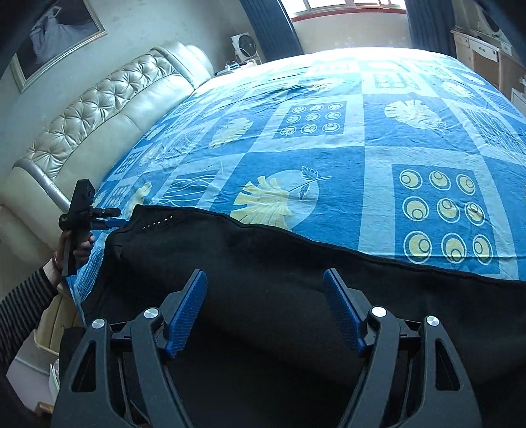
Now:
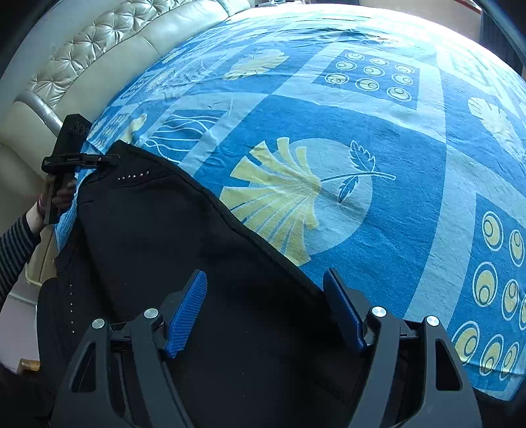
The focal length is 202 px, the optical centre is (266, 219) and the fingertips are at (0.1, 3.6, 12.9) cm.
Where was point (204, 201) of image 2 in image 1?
[221, 218]
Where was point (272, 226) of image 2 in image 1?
[265, 221]
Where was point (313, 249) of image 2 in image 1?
[291, 225]
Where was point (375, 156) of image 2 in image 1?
[317, 170]
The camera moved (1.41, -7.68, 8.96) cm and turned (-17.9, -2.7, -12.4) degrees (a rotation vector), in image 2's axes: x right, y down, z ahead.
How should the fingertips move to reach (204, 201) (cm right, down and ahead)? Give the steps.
Match in image 1: (221, 218)
Lens distortion: small
With the camera's turn undone = (221, 218) rotated by (17.9, 2.7, 12.4) degrees = (237, 144)
Parallax in y = 144 - 201 = -57 px
Pixels from centre = 144 - 219 = -75 px
Depth = (focal length * move down - pixels from centre * move ahead) / parallax = (202 * (-7.68) - (-75) * 8.96) / (-57) = (-1551.36 - (-672)) / (-57) = -879.36 / (-57) = 15.4 cm
Right of the camera ~ -4.9 cm
Down from the camera ~ -1.4 cm
From the fingertips = (right, down, depth) - fingertips = (-4.9, -1.4, 15.4) - (0.1, 3.6, 12.9) = (-5.0, -5.0, 2.5) cm
Between the fingers? no
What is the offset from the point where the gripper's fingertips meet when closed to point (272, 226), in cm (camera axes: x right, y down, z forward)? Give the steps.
Match in image 1: (265, 221)
Lens distortion: small
With the camera's turn undone = (265, 221) rotated by (17.9, 2.7, 12.4) degrees = (281, 157)
Parallax in y = 157 - 226 = -69 px
Pixels from centre = 157 - 219 = -62 px
Depth = (focal length * move down - pixels from centre * move ahead) / parallax = (202 * (-7.68) - (-62) * 8.96) / (-69) = (-1551.36 - (-555.52)) / (-69) = -995.84 / (-69) = 14.4 cm
Right of the camera = (x - centre x) * depth / focal length = (272 - 266) * 14.4 / 202 = 0.4 cm
Down from the camera = (y - centre y) * depth / focal length = (226 - 219) * 14.4 / 202 = 0.5 cm
From the fingertips = (right, down, depth) - fingertips = (0.4, 0.5, 14.4) - (0.1, 3.6, 12.9) = (0.3, -3.1, 1.5) cm
Between the fingers? no
